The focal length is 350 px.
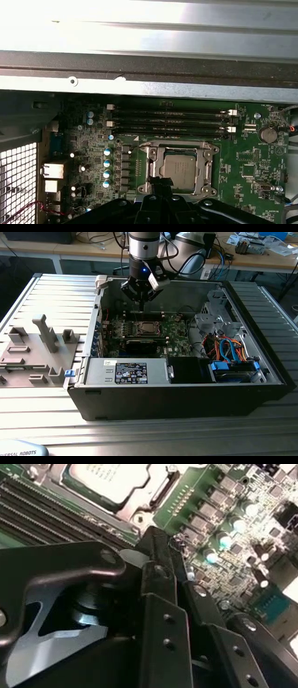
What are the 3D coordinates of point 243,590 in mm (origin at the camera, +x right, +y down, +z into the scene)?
(71, 11, 268)

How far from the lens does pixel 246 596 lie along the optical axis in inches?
10.61

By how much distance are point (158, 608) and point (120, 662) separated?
0.020 meters

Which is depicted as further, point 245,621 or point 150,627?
point 245,621

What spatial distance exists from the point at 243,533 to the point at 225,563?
0.025 meters

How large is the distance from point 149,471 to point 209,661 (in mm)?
147

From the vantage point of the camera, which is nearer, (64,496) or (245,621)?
(245,621)

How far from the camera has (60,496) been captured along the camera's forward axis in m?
0.222

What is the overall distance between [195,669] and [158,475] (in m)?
0.149

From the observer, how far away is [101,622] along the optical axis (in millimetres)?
109

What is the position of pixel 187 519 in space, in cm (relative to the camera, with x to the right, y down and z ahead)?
(2.6, -3.8, 23.5)

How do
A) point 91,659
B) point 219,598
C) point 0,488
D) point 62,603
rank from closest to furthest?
1. point 91,659
2. point 62,603
3. point 0,488
4. point 219,598

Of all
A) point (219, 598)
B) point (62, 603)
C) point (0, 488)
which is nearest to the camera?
point (62, 603)

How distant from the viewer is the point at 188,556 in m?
0.251

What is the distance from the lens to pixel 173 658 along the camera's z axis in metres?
0.079

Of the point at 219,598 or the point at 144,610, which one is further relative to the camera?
the point at 219,598

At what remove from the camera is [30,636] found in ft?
0.303

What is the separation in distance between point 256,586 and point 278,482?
0.260ft

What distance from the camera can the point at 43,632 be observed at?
0.324 ft

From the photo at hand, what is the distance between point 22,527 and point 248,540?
0.156m

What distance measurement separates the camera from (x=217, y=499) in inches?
8.77

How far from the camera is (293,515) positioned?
22.6 cm

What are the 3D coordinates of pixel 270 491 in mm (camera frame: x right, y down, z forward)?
(79, -55, 228)
